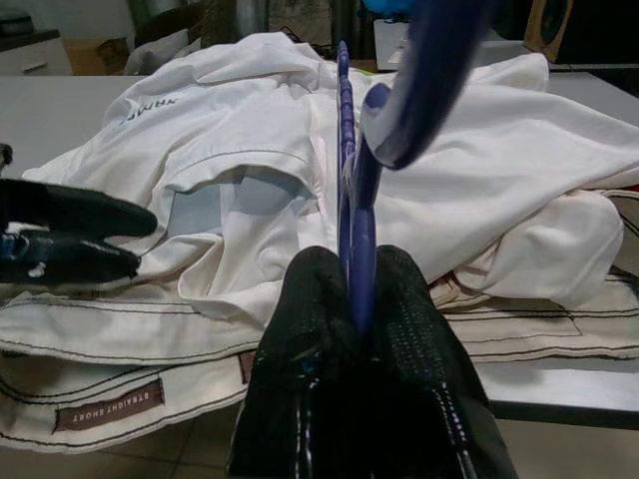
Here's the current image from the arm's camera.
the depth at the spot at 37,373? Answer: 0.210 m
What's the distance from my viewpoint to the spot at 194,276? Answer: 0.232 m
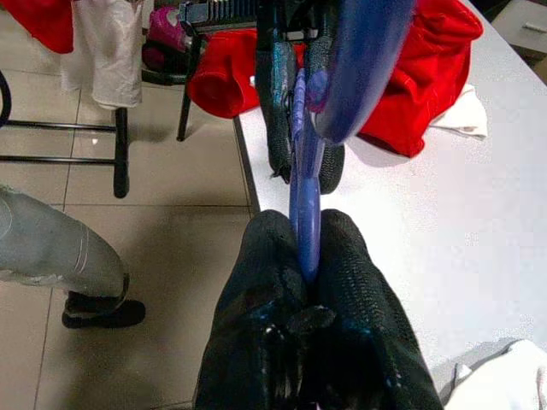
the depth at the spot at 487,366? Answer: 0.272 m
What's the distance from my viewpoint to the spot at 120,131? Answer: 1.031 m
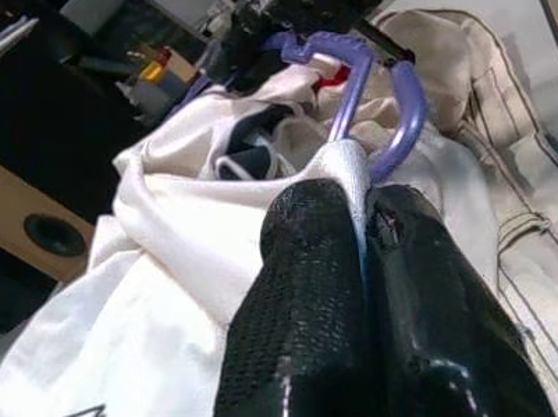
the depth at the spot at 280,228? Answer: 0.080 m
What's the distance from my viewpoint to the spot at 557,220? Answer: 0.242 m
